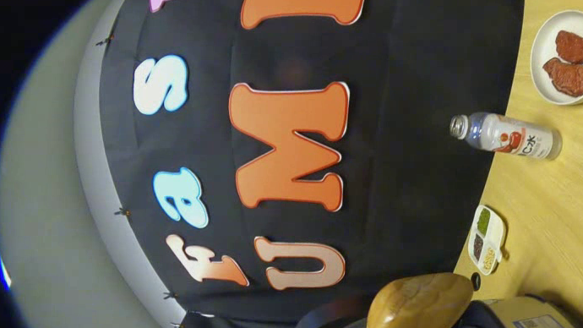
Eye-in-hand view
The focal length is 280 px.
So how far away from us is the surface at column 473, row 24 in this picture? Use a full sentence.

The surface at column 473, row 24 is at a depth of 17.4 inches.

In this picture, how far from the camera is the surface at column 251, row 278? Use a full sentence.

The z-distance from the camera to the surface at column 251, row 278 is 35.2 inches.

distance from camera to the surface at column 422, row 127? Use a full sentence.

Measured from the camera, the surface at column 422, row 127 is 22.8 inches away.

Say which is nearer to the lens: the surface at column 531, row 111 or the surface at column 464, row 212. Use a full sentence.

Between the surface at column 531, row 111 and the surface at column 464, row 212, the one that comes first in depth is the surface at column 531, row 111.

